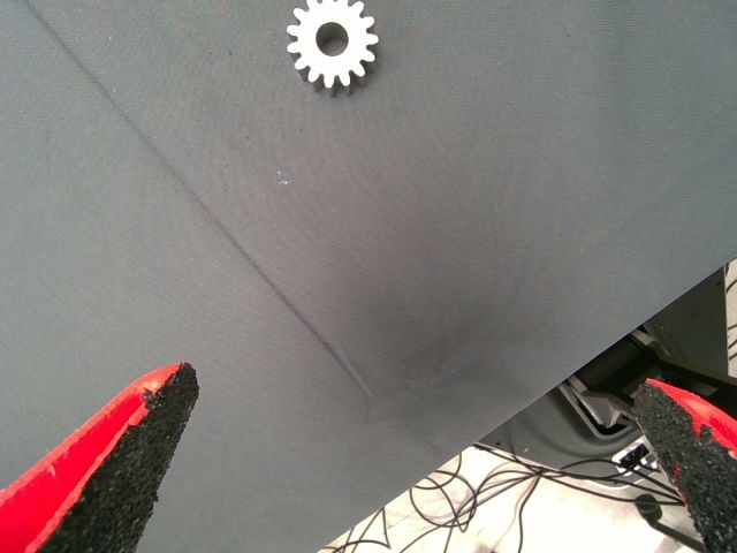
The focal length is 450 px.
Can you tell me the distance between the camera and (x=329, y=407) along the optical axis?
0.864ft

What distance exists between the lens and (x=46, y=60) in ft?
0.731

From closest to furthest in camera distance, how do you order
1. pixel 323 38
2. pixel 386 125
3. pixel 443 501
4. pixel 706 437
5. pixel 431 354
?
pixel 706 437, pixel 323 38, pixel 386 125, pixel 431 354, pixel 443 501

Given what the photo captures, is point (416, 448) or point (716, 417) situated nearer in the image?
point (716, 417)

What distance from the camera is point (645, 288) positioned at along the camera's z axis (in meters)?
0.255

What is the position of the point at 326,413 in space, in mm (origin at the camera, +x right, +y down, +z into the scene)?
(-29, 78, 264)

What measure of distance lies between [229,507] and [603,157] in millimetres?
299

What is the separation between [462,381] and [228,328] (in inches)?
5.44

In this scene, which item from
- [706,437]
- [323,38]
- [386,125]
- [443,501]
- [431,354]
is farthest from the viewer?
[443,501]

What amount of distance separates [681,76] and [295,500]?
32.4cm

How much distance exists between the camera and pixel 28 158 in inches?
9.12

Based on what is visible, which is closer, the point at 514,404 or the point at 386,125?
the point at 386,125

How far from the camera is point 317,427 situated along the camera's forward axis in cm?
26.6

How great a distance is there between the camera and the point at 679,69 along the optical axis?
0.234 m

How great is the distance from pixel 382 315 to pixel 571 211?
11.9 cm

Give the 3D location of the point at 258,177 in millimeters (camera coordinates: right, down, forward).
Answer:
(-63, -55, 238)

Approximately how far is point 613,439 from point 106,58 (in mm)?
975

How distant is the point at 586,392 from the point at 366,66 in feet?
2.507

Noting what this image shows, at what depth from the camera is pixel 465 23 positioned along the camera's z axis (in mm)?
227

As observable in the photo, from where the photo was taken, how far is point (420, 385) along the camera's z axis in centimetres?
26.3

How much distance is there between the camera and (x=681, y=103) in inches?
9.31

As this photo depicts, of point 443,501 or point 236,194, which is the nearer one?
point 236,194

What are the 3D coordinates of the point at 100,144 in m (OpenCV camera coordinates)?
(-0.144, -0.071, 0.232)
